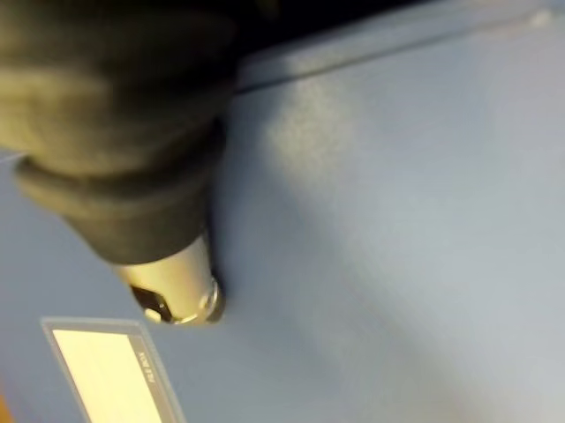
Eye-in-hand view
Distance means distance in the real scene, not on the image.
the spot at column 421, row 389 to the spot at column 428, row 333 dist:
37 mm.
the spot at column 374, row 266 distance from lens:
129 mm.
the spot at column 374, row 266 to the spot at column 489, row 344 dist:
65 mm.
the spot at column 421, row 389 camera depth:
146 mm.
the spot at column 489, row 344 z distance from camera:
126 mm.
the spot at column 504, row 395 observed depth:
131 mm.
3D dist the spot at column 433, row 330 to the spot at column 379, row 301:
31 mm.
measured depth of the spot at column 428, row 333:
136 mm.
